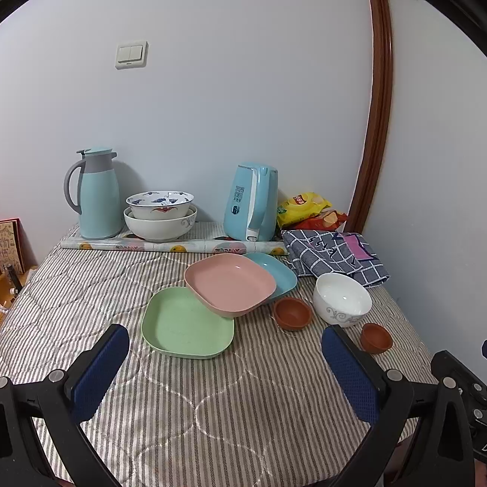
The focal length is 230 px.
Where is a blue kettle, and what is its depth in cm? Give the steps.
Location: (251, 208)
Endpoints: (248, 240), (254, 163)
Size in the image = √((254 - 248)² + (240 - 163)²) = 77 px
Real size ≈ 19.8 cm
Distance = focal length × real size / size in the image = 230 × 19.8 / 77 = 59.1 cm
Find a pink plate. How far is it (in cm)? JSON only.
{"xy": [230, 284], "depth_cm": 42.0}
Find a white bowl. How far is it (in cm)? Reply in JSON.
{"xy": [341, 300], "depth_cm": 42.8}
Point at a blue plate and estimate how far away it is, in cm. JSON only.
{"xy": [284, 278], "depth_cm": 48.4}
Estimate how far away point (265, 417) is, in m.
0.248
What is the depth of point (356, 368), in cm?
7.4
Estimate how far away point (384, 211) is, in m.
0.639
